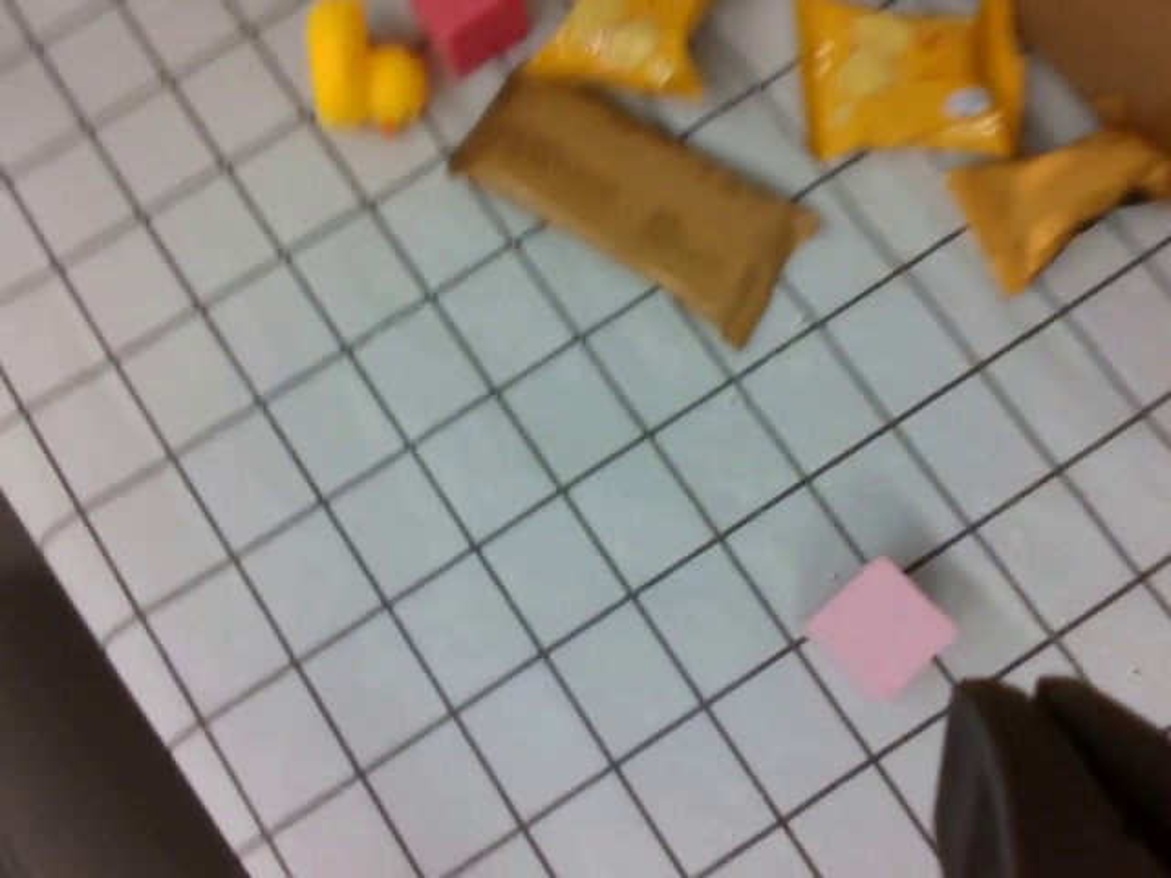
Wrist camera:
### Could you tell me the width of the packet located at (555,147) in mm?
54

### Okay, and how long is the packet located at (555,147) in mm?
135

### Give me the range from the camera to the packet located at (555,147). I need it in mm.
443

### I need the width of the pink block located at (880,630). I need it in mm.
37

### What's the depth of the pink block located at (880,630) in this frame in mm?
384

